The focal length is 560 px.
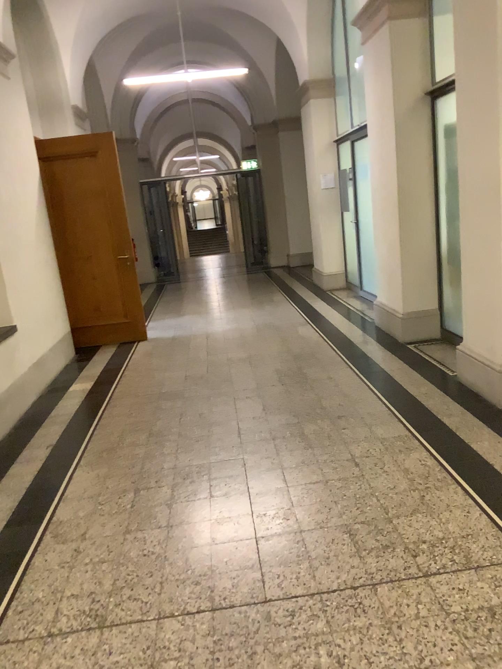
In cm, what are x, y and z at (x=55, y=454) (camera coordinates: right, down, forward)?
(-126, 78, 356)

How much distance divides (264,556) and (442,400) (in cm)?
195

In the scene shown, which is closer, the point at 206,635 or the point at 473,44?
the point at 206,635

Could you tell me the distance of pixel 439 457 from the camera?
9.73ft

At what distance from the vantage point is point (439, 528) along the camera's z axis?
238 centimetres

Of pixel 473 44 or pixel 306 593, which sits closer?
pixel 306 593

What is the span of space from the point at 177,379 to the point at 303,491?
2.30 meters

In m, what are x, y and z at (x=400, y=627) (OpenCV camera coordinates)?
(0.50, 0.99, 1.87)

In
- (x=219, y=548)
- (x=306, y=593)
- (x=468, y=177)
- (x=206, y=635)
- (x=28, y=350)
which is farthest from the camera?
(x=28, y=350)

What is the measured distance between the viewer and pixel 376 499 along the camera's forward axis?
2.64m

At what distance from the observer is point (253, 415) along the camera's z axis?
12.7 feet

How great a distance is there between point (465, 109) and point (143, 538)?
3113 mm

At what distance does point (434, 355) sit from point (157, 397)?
229 cm

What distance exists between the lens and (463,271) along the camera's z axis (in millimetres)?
3801

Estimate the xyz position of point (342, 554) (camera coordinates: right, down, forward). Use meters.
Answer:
(0.37, 0.91, 2.27)

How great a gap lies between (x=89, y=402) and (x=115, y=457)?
1.17 meters

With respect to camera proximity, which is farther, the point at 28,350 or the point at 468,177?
the point at 28,350

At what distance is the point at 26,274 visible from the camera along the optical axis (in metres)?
4.82

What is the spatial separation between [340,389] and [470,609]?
2.35m

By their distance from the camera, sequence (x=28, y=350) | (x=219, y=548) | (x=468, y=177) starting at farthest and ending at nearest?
(x=28, y=350) → (x=468, y=177) → (x=219, y=548)

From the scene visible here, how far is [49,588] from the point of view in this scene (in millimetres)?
2279

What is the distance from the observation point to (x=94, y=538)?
2.58 meters

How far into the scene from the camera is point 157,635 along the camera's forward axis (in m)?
1.96
